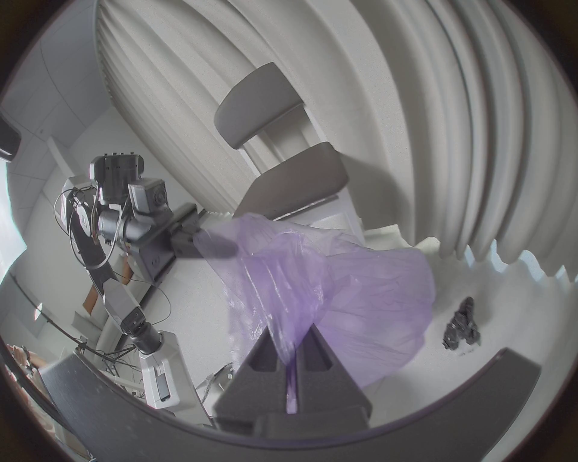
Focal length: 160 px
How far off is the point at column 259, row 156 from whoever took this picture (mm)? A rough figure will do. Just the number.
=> 767
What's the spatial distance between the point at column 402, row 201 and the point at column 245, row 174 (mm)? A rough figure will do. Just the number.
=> 821
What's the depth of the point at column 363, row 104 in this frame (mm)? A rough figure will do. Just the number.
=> 318
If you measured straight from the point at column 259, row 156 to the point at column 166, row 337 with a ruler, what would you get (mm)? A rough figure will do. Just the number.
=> 861
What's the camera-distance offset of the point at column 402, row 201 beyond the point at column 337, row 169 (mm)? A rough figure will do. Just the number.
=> 102
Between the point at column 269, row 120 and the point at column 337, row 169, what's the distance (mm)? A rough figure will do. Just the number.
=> 396
